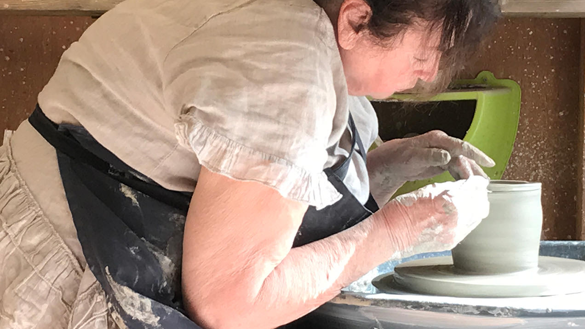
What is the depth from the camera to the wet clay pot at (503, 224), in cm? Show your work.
Edge pixels: (496, 180), (496, 274)
Actual size across the line of sight ~ 13.0 cm
Size in pixels = 274 - 180 = 94 px
Focal length ~ 990 px
Depth = focal length * actual size / size in pixels = 990 * 13.0 / 94 = 136.9 cm
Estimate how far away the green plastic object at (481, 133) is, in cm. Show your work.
Edge pixels: (436, 94), (500, 178)
Actual size across the line of sight ~ 24.6 cm
Size in pixels = sqrt((500 - 436)**2 + (178 - 94)**2) = 106 px
Depth = focal length * actual size / size in pixels = 990 * 24.6 / 106 = 229.8 cm
